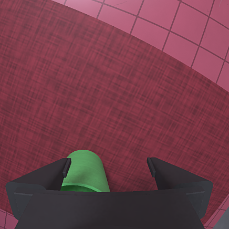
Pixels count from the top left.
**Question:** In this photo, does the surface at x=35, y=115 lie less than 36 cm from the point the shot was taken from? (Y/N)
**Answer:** Y.

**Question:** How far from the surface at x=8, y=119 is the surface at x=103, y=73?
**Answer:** 15.3 cm.

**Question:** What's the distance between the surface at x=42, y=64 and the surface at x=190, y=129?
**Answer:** 23.1 cm.

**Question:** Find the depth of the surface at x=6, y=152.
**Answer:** 28.6 cm.

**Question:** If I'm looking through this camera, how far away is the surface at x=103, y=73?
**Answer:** 26.6 cm.

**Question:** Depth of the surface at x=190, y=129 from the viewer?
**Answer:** 29.3 cm.

